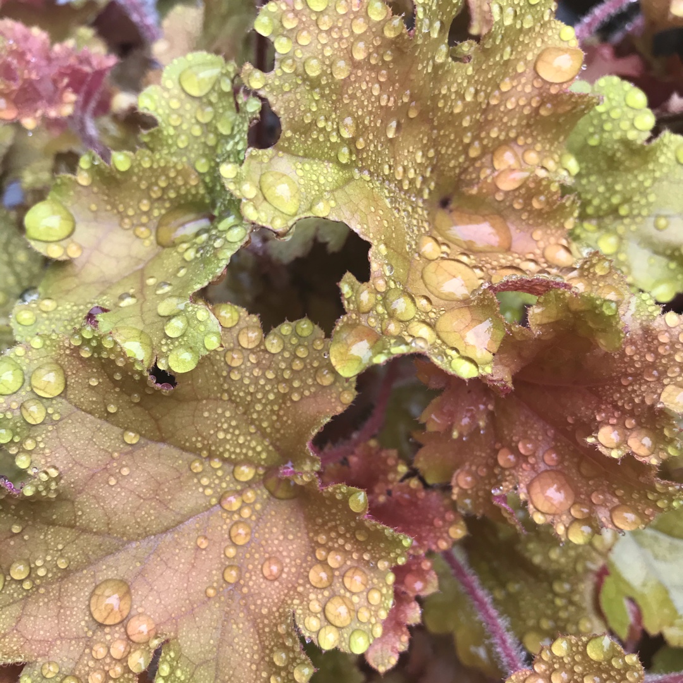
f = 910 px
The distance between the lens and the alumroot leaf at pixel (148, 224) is 107 mm.
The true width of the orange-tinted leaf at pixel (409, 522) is 18 mm.
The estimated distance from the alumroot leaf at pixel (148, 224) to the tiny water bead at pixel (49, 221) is 11 mm.
